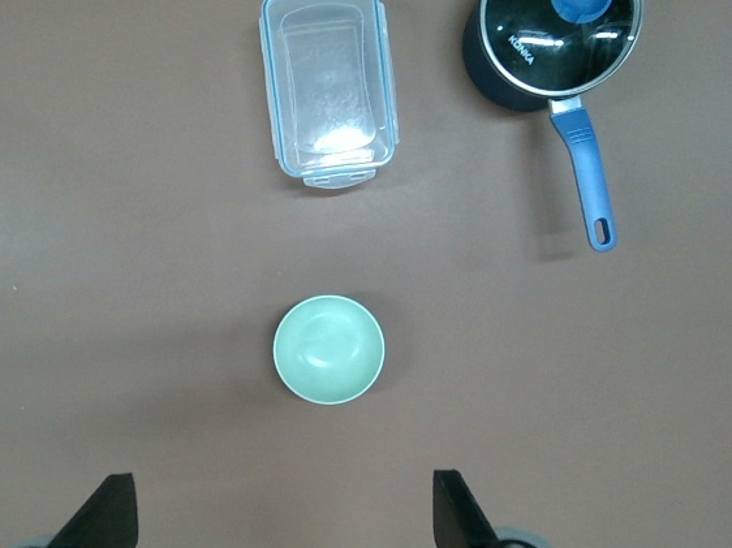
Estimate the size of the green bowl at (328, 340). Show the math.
True size: about 13.8 cm
Opposite edges: (274, 350), (384, 350)
Size in pixels = 384 - 274 = 110 px
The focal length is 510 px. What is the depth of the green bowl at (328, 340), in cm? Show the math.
Distance from the camera = focal length * true size / size in pixels = 510 * 13.8 / 110 = 64.0 cm
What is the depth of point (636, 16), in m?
0.510
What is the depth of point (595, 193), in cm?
53.3
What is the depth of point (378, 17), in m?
0.547
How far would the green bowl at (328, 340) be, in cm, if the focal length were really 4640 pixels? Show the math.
Distance from the camera = focal length * true size / size in pixels = 4640 * 13.8 / 110 = 582.1 cm
